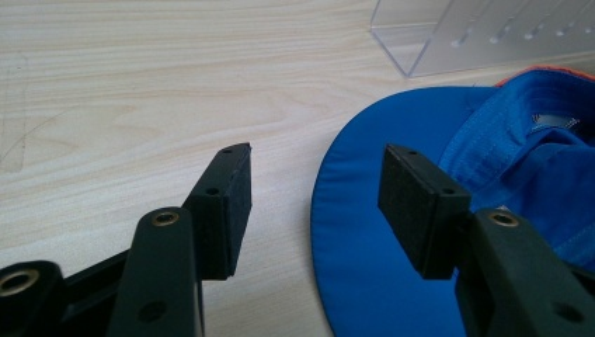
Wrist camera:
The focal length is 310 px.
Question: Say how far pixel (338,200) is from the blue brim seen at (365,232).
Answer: 2.1 cm

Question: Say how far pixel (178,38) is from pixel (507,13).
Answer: 23.1 cm

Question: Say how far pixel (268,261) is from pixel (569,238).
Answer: 15.2 cm

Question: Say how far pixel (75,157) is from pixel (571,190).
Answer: 25.7 cm

